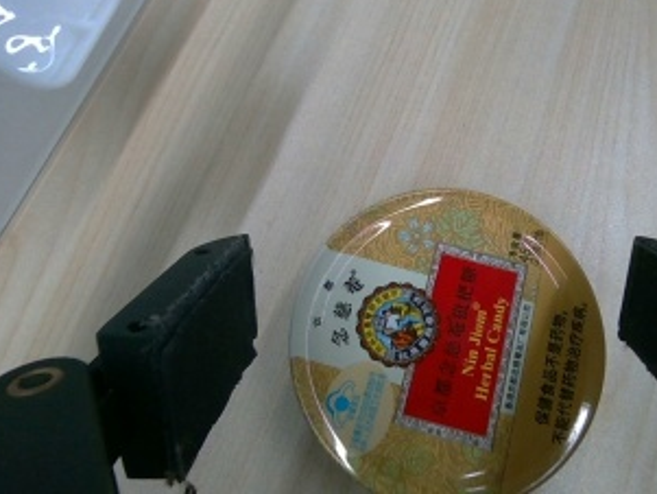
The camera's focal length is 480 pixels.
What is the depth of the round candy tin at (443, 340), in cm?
10.6
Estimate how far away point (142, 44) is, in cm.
15.0
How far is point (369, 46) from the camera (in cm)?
15.2
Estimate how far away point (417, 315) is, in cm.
10.6
